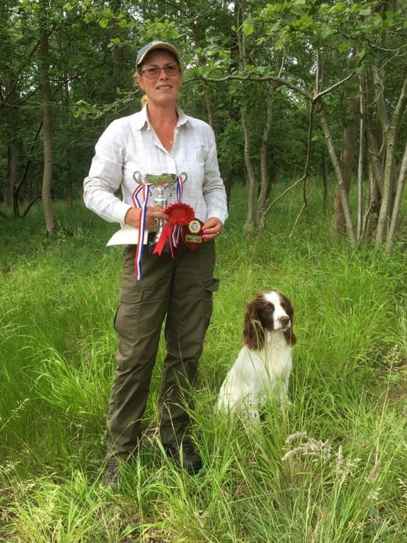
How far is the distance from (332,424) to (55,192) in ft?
58.9

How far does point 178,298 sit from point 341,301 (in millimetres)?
1960

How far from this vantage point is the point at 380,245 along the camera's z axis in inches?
180

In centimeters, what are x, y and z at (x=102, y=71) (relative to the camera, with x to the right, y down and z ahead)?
(-227, -447, 947)

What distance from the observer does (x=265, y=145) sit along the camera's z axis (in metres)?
7.19

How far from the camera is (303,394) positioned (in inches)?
87.0

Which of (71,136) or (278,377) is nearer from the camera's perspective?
(278,377)

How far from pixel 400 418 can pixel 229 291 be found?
2.28 meters

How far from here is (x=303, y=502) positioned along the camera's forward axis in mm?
1770

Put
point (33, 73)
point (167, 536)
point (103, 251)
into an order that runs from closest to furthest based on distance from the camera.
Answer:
point (167, 536), point (103, 251), point (33, 73)

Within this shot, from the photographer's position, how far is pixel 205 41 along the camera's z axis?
479 centimetres

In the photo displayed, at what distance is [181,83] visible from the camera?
7.03 ft

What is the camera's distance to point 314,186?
11423mm

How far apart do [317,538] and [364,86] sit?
457 centimetres

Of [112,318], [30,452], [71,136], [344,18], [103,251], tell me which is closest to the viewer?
[30,452]

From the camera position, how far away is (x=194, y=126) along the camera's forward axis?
86.9 inches

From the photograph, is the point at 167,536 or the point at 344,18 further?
the point at 344,18

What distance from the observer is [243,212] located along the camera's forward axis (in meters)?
11.0

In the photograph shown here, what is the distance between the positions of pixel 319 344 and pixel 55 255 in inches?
216

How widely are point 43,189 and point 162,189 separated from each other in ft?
26.4

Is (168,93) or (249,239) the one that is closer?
(168,93)

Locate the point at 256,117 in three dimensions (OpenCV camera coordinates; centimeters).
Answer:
(92, -270, 746)

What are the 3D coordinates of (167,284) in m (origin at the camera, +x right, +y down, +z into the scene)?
(-0.18, 0.07, 2.14)
